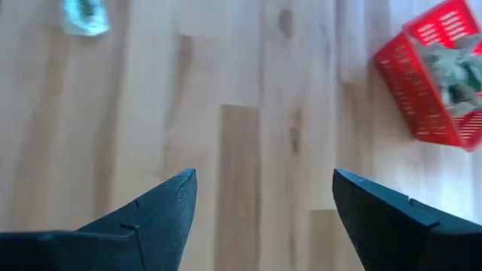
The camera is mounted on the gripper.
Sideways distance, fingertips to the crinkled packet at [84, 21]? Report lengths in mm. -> 139 mm to the left
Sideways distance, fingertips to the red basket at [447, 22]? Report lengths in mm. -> 232 mm to the right
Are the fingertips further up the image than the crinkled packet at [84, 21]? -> no
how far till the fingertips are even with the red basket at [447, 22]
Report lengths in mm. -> 223 mm
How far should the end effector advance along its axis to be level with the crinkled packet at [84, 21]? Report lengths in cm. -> 11.8 cm
